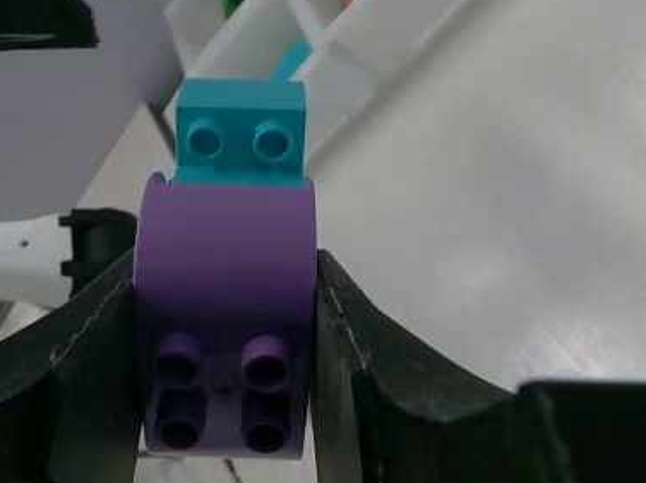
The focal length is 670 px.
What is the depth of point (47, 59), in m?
0.769
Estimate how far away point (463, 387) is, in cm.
7.4
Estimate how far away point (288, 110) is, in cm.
13.6
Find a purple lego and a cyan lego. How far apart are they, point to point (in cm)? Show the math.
Purple lego: pixel (225, 252), depth ≈ 11.7 cm
Cyan lego: pixel (239, 127), depth ≈ 13.8 cm
Gap across the image ≈ 2.3 cm
Depth gap = 13.8 − 11.7 = 2.1 cm
Total distance = √(gap across the image² + depth gap²) = √(2.3² + 2.1²) = 3.1 cm
